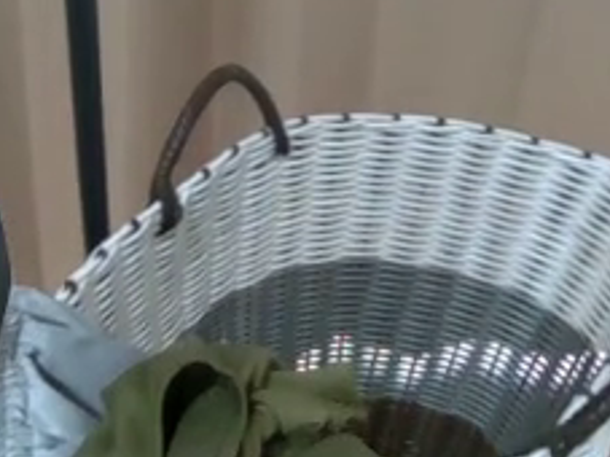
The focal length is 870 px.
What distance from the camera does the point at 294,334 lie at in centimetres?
79.0

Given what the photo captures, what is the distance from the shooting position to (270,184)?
678mm

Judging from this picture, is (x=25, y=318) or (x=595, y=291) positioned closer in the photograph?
(x=25, y=318)

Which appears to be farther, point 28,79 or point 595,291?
point 28,79

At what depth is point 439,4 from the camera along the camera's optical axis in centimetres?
97.8

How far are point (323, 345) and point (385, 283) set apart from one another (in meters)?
0.083

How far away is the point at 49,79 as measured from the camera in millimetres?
921

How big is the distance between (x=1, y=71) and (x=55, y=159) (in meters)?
0.119

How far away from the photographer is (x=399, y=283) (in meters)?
0.793

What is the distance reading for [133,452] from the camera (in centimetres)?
37.0

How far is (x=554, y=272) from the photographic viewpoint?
75.4cm

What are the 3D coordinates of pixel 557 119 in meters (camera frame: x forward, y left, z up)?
(0.993, -0.279, 0.119)

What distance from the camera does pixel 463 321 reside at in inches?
31.56

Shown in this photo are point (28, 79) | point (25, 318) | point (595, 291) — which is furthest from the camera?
point (28, 79)

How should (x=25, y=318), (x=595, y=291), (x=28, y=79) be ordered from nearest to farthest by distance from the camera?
(x=25, y=318)
(x=595, y=291)
(x=28, y=79)

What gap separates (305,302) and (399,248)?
0.310 ft

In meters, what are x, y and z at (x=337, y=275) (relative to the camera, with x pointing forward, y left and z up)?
(0.772, -0.028, -0.042)

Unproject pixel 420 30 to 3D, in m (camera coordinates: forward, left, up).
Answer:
(0.989, -0.127, 0.216)

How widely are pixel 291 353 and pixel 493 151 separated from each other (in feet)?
0.820

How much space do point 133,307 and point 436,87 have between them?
56.9 cm

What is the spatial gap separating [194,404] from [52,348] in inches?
3.15

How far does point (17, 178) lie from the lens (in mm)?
982
